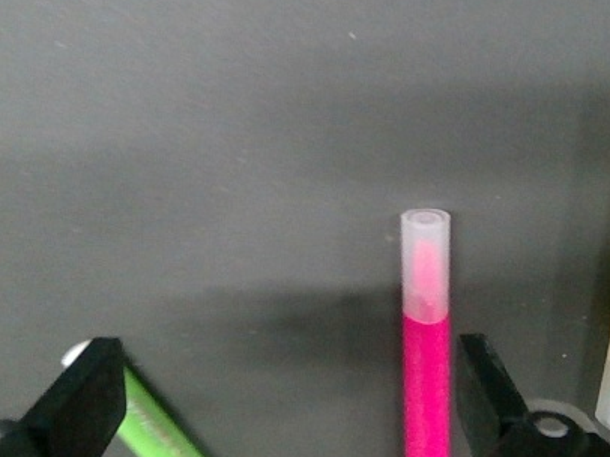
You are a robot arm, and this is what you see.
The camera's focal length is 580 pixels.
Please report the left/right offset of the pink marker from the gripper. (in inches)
1.7 right
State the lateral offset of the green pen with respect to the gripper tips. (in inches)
1.9 left
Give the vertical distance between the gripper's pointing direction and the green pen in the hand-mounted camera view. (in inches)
1.9 down
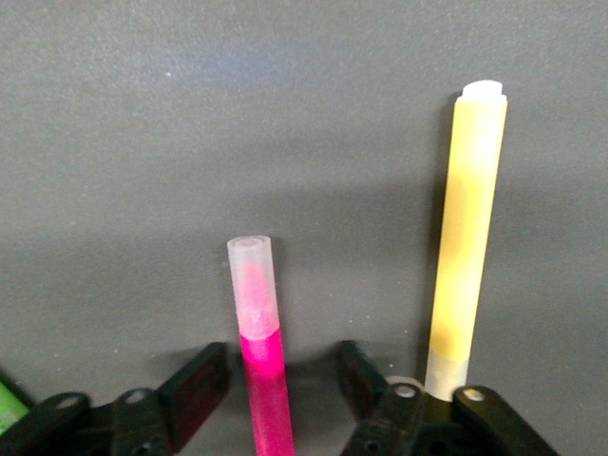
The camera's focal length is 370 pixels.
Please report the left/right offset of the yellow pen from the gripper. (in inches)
2.6 right
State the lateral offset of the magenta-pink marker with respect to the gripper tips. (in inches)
0.3 left
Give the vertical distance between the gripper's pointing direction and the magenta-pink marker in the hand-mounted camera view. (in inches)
0.8 up
